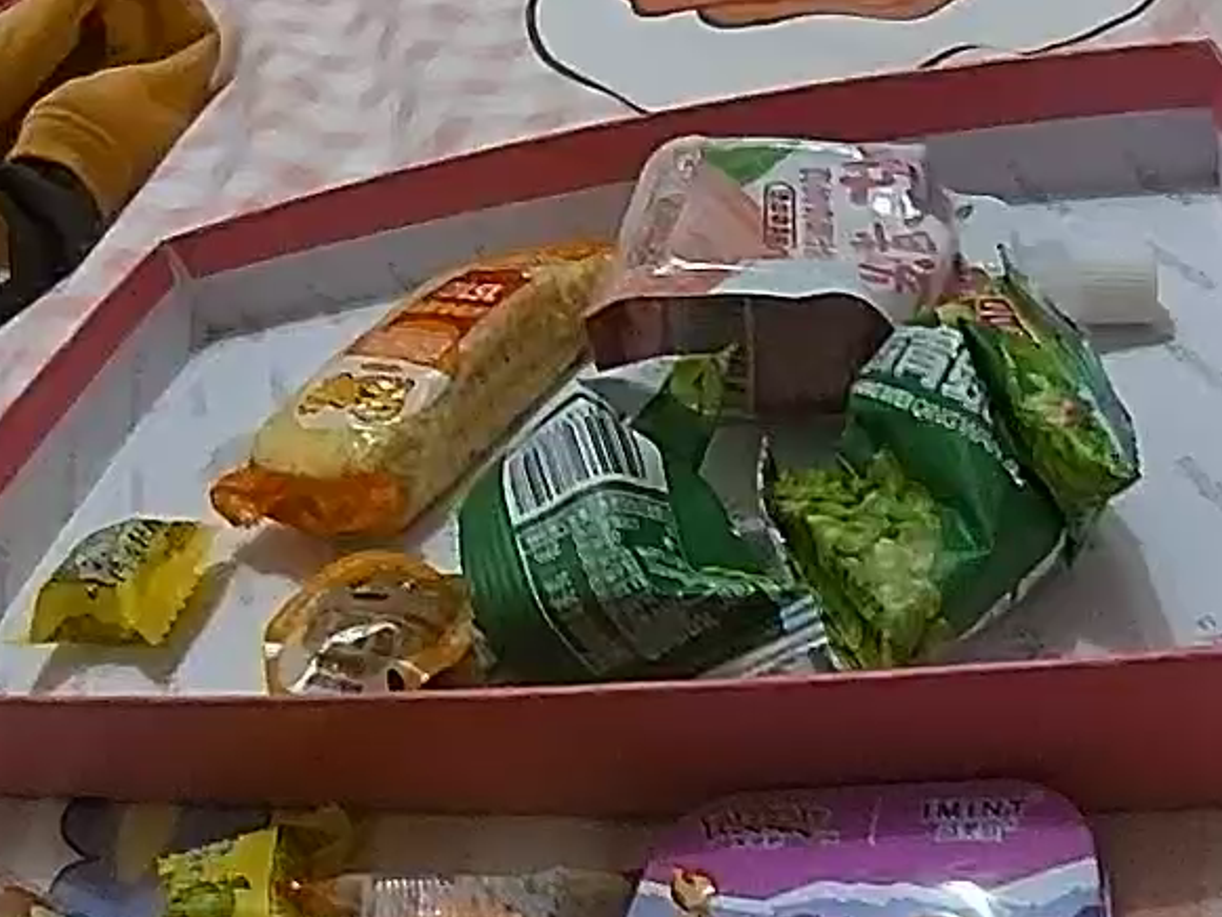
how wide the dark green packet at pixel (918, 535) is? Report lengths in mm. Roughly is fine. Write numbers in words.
Thirty-four millimetres
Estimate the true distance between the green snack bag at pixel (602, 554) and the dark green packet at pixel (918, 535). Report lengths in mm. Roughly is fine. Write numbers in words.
Forty-two millimetres
